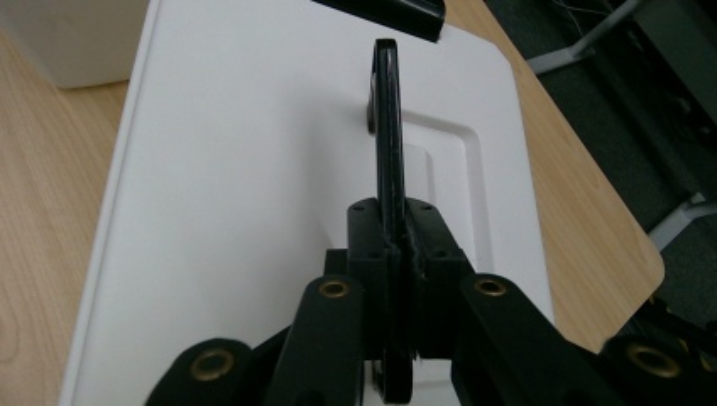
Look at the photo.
Of the spot at pixel <359, 301> and the lid handle located at <388, 144>, the camera is closer to the spot at pixel <359, 301>.
The spot at pixel <76, 146> sits 236 millimetres from the camera.
The actual distance between the spot at pixel <668, 56> and the spot at pixel <359, 301> is close to 1732 millimetres.
As the crow flies, the spot at pixel <648, 176> to the spot at pixel <700, 241> is 321 millimetres.
The depth of the spot at pixel <648, 176> is 1452 millimetres.
Between the spot at pixel <604, 335> and the spot at pixel <690, 107>, the object deeper in the scene is the spot at pixel <690, 107>.
